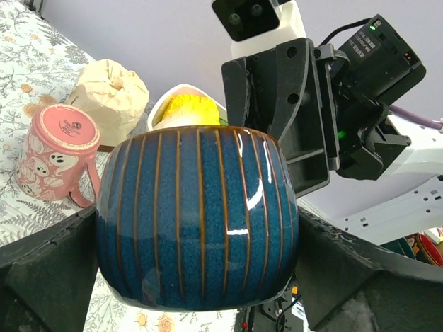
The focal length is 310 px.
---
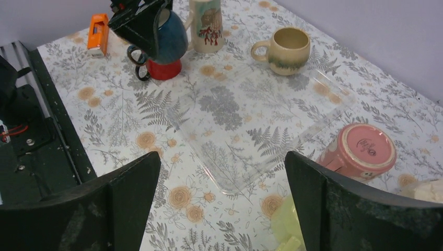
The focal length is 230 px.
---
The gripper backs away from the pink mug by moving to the left.
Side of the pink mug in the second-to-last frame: left.
